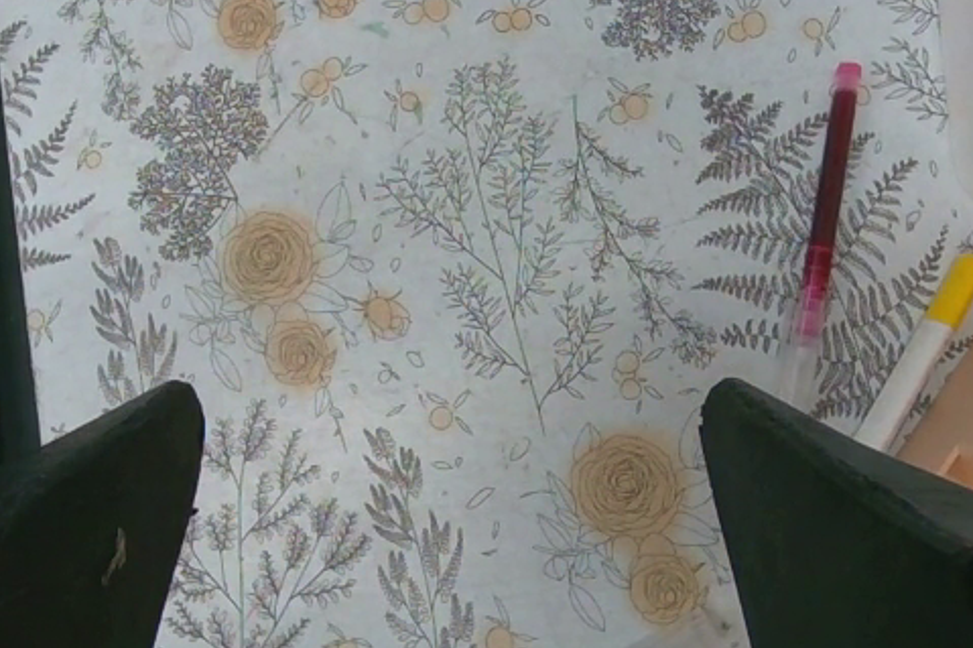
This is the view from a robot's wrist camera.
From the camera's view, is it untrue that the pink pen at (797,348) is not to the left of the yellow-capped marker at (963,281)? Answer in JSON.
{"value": "yes"}

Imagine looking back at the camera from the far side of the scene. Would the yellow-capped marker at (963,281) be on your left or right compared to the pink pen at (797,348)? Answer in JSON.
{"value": "left"}

